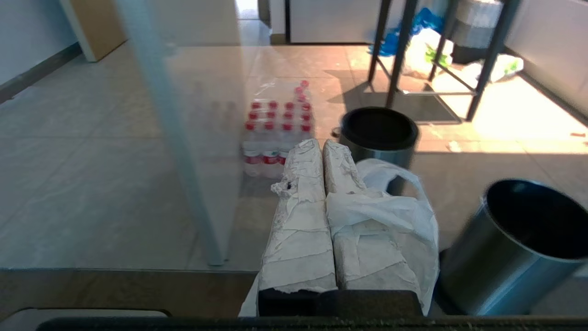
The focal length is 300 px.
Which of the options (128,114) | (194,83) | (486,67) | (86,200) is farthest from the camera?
(128,114)

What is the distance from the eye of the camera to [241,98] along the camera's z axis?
1035 mm

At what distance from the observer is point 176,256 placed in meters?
0.846

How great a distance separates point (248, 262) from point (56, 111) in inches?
52.42

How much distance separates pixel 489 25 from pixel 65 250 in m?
2.206

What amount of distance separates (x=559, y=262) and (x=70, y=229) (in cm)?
121.3

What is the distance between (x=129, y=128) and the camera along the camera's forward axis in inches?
52.63

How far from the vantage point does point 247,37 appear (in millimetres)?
2264

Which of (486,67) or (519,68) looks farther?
(519,68)

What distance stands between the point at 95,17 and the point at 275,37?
1164mm

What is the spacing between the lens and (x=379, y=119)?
2.799 feet

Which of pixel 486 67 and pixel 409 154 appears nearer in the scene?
pixel 409 154

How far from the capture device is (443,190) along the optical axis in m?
1.038

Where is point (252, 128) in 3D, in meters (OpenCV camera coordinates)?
(-0.135, -0.130, 0.975)

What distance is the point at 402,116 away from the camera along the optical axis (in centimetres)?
82.1

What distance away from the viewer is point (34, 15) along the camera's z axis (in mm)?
1706

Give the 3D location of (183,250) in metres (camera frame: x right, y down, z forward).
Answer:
(-0.318, 0.237, 0.859)
